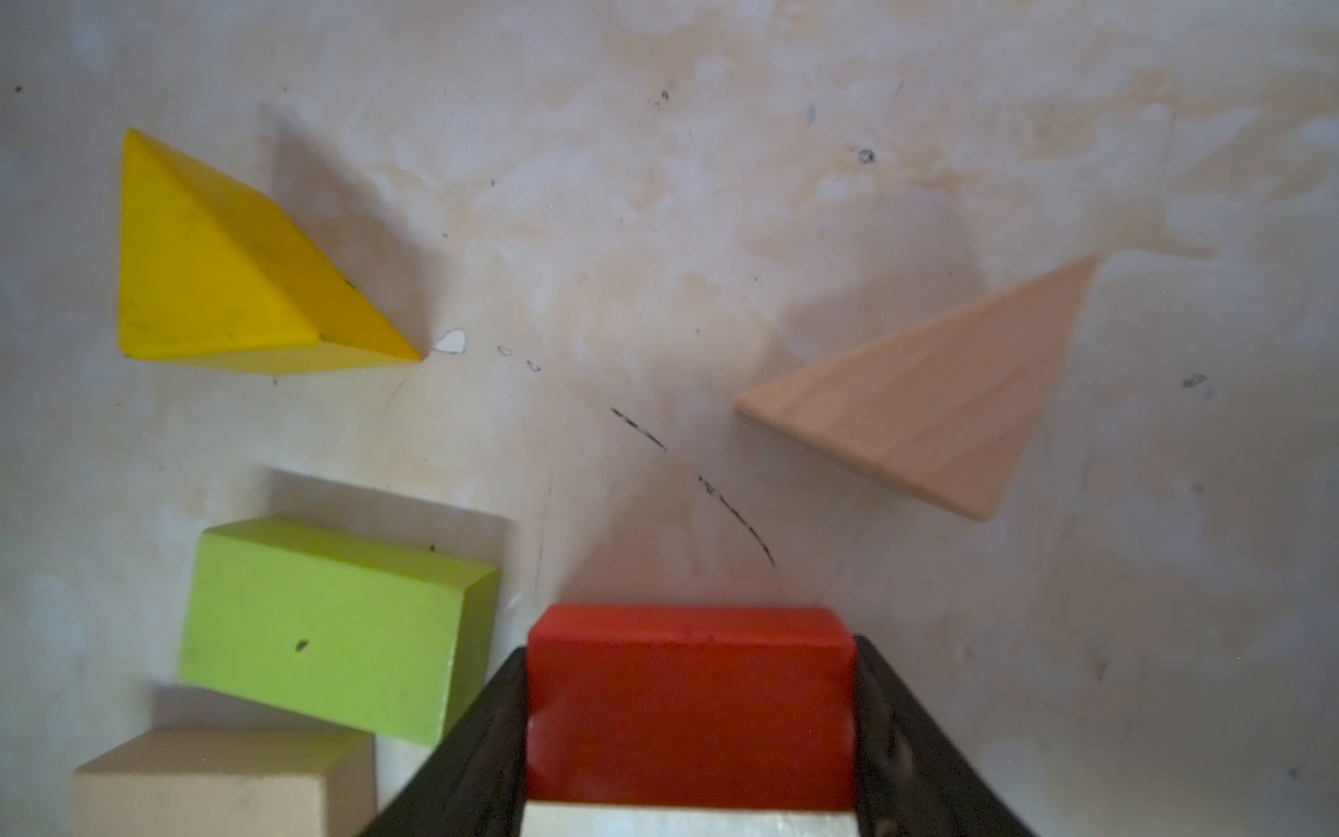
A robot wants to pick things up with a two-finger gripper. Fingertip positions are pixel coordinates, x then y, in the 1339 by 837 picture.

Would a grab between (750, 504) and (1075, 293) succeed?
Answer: Yes

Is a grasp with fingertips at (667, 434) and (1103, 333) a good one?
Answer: Yes

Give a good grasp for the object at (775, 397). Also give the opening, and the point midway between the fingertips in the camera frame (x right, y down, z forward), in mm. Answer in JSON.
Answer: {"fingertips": [[846, 293], [946, 553]], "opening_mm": 50, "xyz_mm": [43, 2, 91]}

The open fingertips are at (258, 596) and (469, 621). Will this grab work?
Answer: No

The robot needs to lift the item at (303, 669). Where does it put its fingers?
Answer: [[448, 787], [486, 490]]

